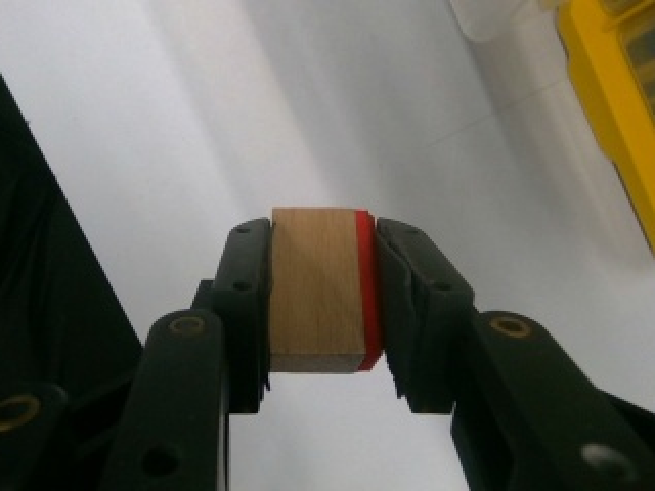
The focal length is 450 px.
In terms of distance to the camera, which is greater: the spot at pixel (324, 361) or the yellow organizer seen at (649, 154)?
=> the yellow organizer seen at (649, 154)
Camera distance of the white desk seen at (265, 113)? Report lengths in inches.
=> about 10.1 in
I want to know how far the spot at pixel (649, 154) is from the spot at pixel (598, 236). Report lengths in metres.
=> about 0.051 m
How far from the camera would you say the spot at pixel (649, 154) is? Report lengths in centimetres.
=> about 23.6 cm
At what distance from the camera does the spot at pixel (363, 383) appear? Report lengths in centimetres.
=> about 27.6 cm
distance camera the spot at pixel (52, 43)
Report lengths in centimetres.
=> about 25.2 cm
